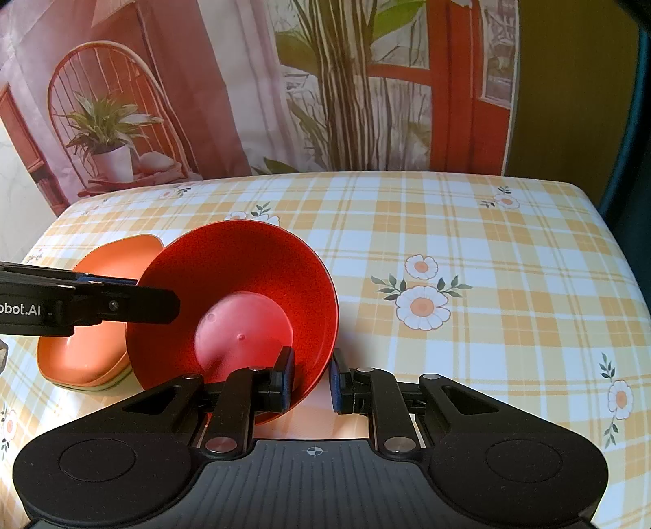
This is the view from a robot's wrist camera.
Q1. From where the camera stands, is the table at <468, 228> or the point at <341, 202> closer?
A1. the table at <468, 228>

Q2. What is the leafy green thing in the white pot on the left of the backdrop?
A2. A potted plant

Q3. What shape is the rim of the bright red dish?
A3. Round

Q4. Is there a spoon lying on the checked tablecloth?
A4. No, there isn't one.

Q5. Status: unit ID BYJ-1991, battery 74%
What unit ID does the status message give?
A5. The unit ID is BYJ-1991.

